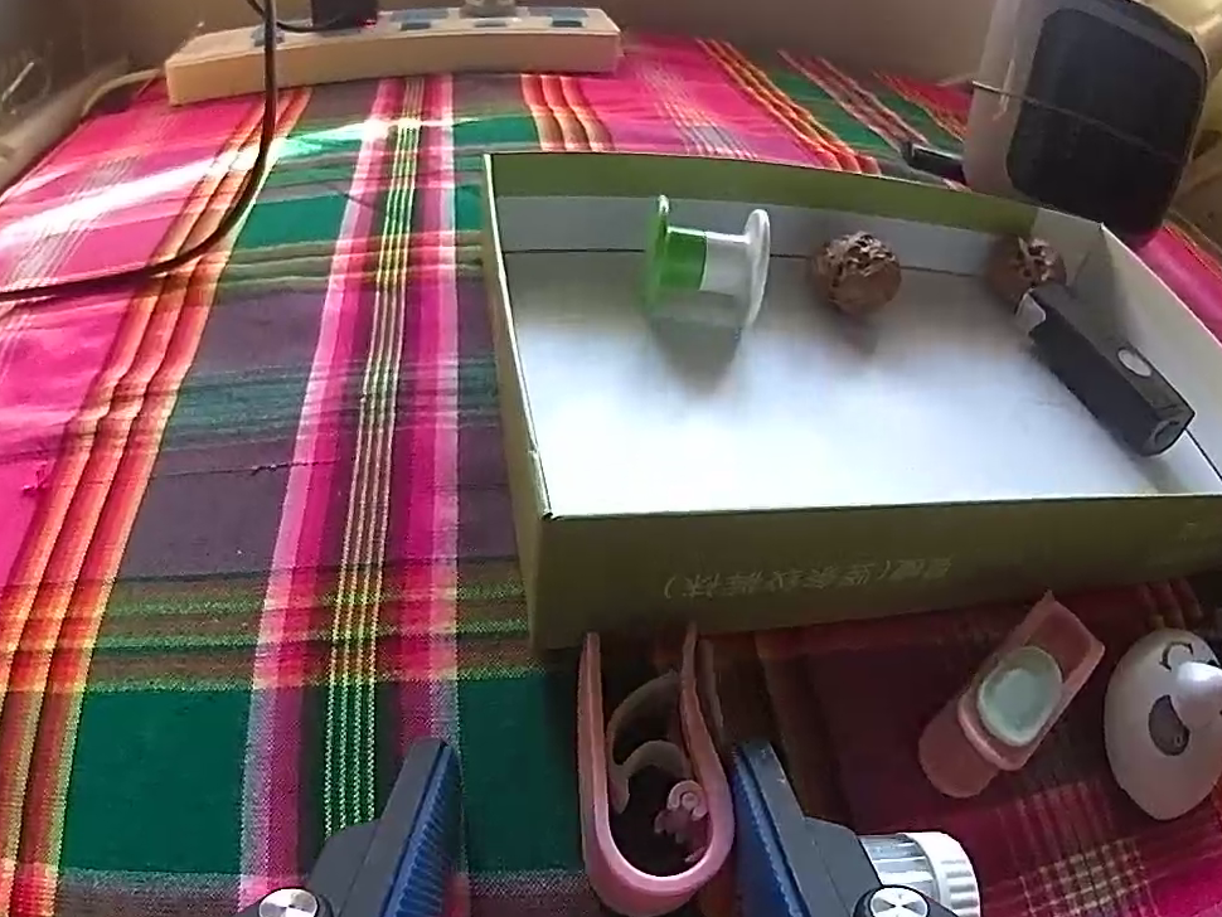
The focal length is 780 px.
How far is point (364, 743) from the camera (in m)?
0.131
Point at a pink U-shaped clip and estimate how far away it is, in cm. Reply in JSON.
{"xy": [634, 891], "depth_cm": 10.4}
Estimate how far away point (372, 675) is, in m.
0.139
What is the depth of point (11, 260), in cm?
22.4
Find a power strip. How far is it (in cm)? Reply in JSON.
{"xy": [423, 38], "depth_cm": 34.1}
